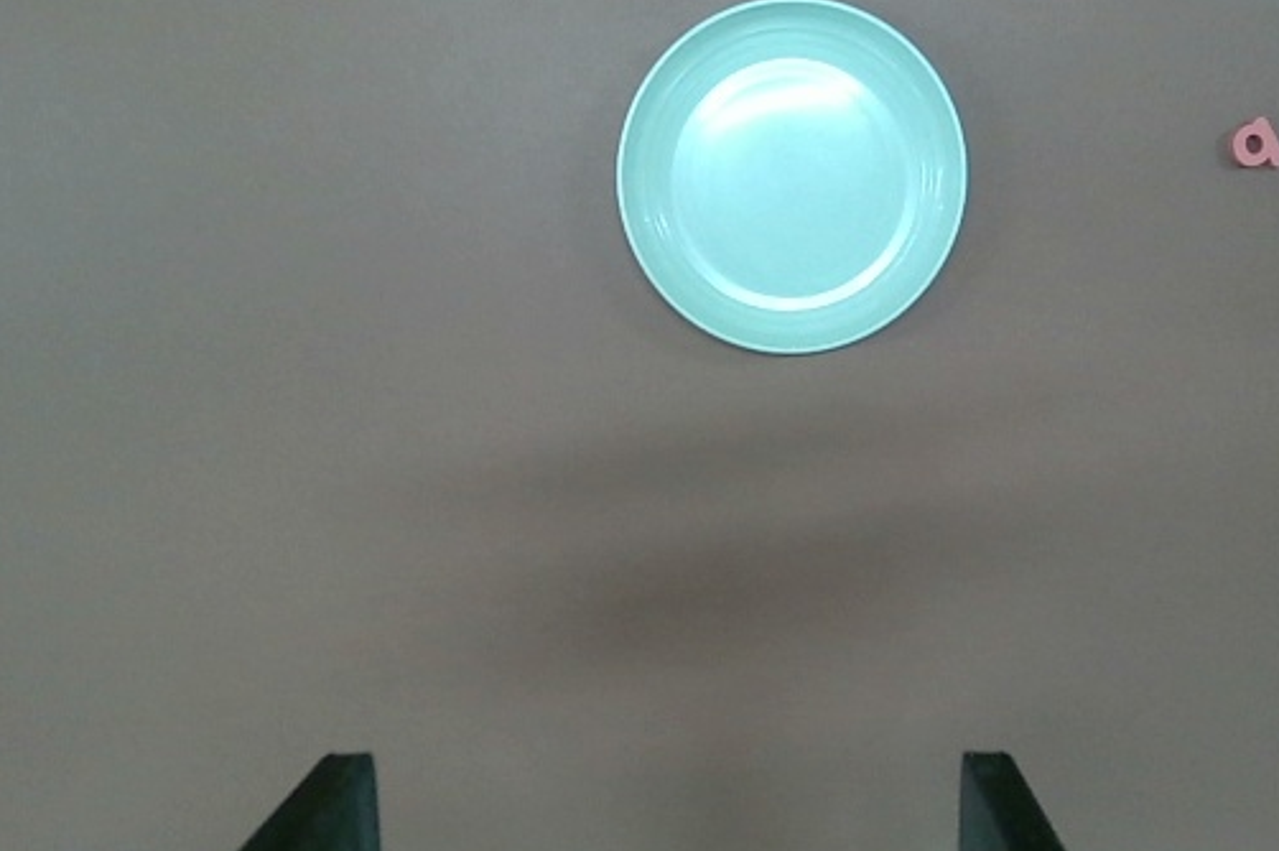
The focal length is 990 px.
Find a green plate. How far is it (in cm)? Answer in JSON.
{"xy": [791, 149], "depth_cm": 57.5}
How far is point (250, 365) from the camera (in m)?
0.600
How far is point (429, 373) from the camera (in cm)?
60.3
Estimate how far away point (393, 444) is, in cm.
61.2
